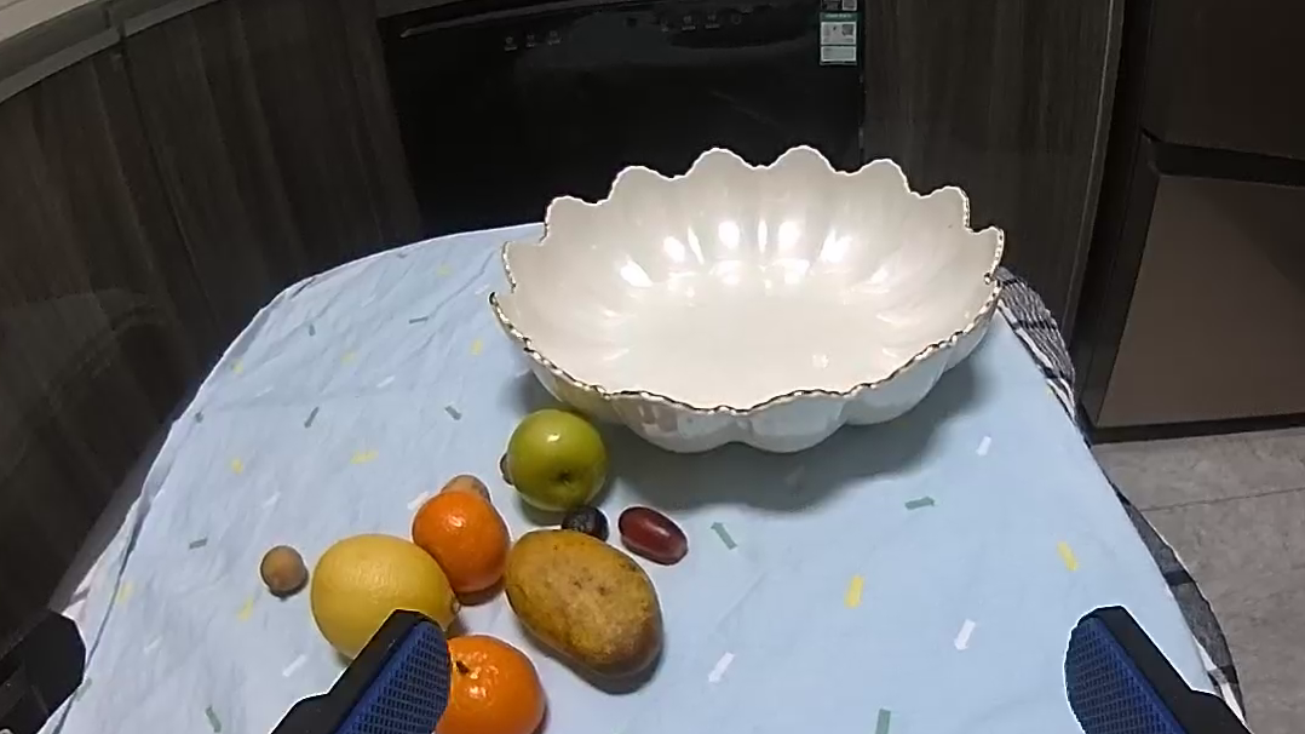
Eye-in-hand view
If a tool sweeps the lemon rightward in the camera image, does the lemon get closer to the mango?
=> Yes.
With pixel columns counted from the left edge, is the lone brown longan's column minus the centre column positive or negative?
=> Negative.
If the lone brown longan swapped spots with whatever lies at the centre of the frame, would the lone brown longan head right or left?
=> Right.
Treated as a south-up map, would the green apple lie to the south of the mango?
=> Yes.
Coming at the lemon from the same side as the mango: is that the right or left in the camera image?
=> Right.
